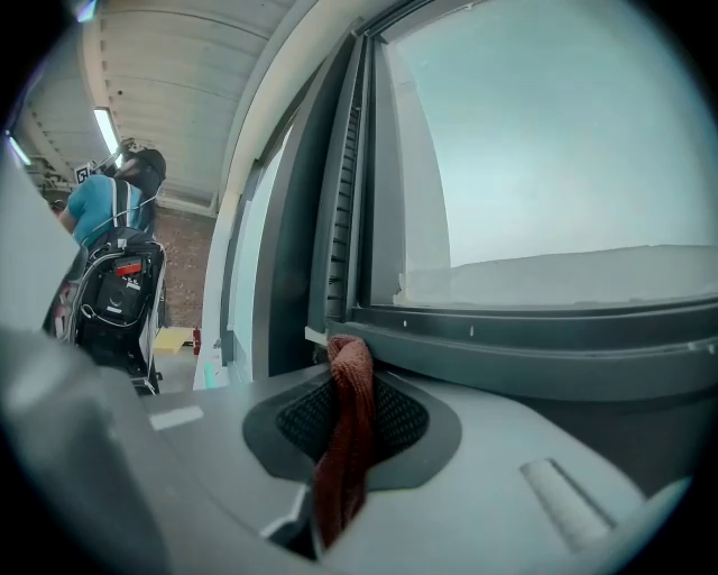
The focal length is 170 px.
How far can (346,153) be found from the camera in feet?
0.460

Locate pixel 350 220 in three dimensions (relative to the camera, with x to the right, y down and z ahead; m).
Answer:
(-0.008, -0.052, 0.138)

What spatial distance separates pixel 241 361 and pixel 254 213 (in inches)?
43.12

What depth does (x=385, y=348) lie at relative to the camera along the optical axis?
0.089m

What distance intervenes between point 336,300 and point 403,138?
23.4cm

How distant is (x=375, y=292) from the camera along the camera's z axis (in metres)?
0.142

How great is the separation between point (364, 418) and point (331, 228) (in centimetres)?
12.8

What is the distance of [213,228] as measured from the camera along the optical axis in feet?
8.295

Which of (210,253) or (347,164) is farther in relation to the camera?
(210,253)

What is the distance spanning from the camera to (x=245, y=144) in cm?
127.3

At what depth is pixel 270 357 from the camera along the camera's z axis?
0.125 meters

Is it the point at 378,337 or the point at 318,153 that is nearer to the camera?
the point at 378,337

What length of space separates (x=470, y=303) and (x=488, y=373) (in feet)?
0.298

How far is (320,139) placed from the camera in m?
0.157

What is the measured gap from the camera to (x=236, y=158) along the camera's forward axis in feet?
4.708

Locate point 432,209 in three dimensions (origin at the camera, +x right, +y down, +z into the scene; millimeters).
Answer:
(74, -74, 159)
